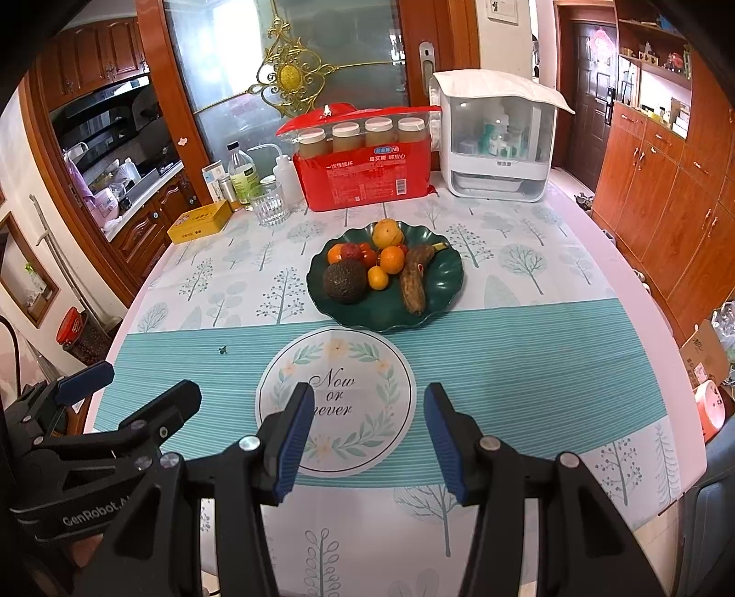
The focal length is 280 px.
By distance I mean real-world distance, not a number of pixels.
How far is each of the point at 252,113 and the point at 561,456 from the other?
0.89 meters

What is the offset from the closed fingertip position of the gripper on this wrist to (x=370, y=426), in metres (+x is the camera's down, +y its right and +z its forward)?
(0.090, 0.002, 0.175)

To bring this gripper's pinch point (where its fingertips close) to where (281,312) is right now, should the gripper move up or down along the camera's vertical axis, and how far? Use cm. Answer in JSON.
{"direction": "up", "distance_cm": 4.3}

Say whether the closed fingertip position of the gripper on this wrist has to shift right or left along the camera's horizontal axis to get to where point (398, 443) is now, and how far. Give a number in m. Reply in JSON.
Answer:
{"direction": "right", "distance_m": 0.032}

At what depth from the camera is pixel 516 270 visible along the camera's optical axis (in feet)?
1.40

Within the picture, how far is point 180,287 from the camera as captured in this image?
0.52m

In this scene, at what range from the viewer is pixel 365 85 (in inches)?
21.48

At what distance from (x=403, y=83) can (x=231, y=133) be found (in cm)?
50.2

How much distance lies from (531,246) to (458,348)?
0.926 ft

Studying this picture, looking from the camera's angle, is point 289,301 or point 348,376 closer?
point 348,376

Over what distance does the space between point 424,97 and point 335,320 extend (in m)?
0.63

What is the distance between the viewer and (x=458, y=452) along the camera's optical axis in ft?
0.25

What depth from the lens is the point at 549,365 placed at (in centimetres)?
31.4

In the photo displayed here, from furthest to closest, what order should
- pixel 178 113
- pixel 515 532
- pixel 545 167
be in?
pixel 178 113 → pixel 545 167 → pixel 515 532

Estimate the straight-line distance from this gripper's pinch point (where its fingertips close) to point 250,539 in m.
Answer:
0.09

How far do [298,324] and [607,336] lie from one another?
489 mm

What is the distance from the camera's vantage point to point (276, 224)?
61.1 centimetres

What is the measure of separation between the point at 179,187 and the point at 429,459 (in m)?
2.15

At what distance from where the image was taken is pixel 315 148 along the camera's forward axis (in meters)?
0.48

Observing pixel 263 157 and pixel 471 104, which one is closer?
pixel 471 104

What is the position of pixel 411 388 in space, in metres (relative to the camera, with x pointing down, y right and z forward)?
(0.087, 0.052, 0.328)

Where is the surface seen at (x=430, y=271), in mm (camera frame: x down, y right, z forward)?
(-70, 98, 430)

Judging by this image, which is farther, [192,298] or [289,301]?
[192,298]

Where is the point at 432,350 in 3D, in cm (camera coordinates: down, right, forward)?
(4.4, 8.2, 35.7)

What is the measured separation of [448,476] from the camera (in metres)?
0.08

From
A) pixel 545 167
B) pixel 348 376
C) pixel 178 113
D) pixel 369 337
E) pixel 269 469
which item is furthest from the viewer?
pixel 178 113

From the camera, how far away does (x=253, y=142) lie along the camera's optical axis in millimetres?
652
